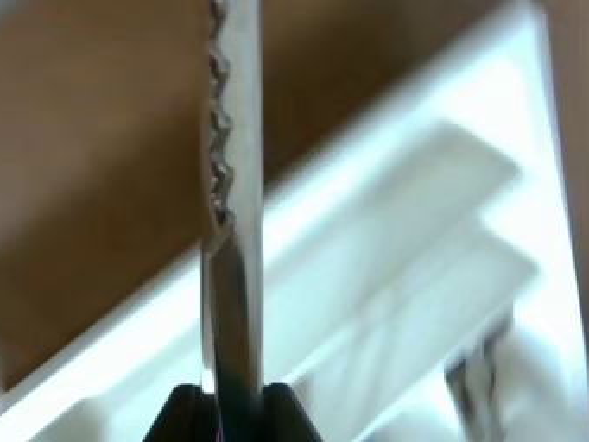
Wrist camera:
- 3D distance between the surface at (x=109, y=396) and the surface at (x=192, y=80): 0.164 meters
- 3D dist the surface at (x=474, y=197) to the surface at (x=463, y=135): 0.041 meters
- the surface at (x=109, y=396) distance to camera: 0.280 meters
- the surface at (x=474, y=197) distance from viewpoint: 0.313 meters
